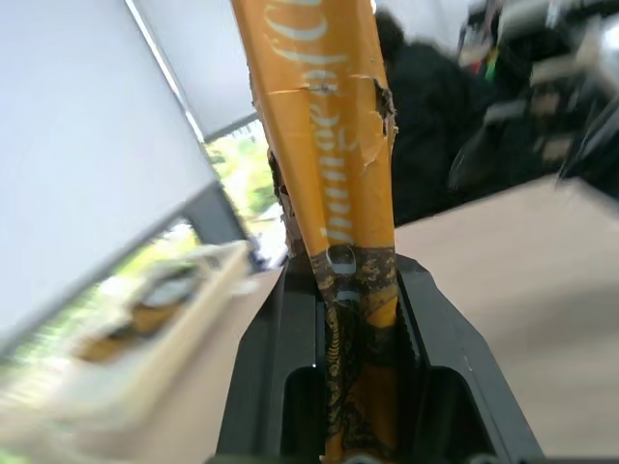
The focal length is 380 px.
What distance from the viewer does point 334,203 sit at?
0.062 meters

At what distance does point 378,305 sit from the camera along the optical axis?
6.5 centimetres

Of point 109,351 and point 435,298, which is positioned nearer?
point 435,298

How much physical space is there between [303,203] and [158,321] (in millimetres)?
512

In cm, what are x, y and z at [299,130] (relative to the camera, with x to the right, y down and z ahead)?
(-0.2, -1.6, 6.0)

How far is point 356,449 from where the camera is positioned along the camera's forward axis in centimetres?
7.3

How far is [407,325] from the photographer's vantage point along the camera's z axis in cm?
6.4

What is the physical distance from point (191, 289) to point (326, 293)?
0.524 metres

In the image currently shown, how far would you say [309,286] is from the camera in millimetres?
69

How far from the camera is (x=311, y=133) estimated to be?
60mm

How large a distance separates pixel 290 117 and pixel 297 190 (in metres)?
0.012

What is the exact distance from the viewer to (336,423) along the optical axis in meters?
0.071

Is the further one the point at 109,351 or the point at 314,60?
the point at 109,351

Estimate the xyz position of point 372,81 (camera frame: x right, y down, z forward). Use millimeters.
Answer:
(10, -24, 58)

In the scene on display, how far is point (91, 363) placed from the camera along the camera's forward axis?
1.740ft

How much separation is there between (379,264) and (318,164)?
0.063 feet

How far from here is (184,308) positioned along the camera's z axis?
1.722 feet

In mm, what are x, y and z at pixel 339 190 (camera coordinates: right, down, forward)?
(5, -7, 61)

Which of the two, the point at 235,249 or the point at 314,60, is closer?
the point at 314,60

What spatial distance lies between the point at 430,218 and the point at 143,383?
0.490 metres
